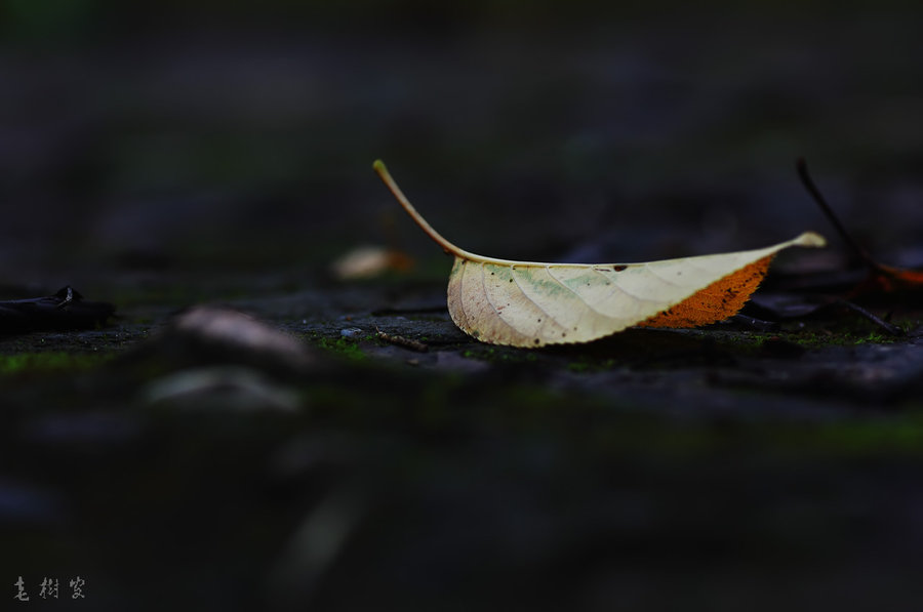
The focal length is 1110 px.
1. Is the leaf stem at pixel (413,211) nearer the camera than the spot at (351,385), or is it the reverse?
the spot at (351,385)
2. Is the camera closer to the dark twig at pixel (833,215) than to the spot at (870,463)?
no
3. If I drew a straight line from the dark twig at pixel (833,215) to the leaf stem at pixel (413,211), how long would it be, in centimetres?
about 6.3 cm
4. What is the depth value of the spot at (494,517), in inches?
about 4.2 in
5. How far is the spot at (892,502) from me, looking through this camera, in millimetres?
about 107 mm
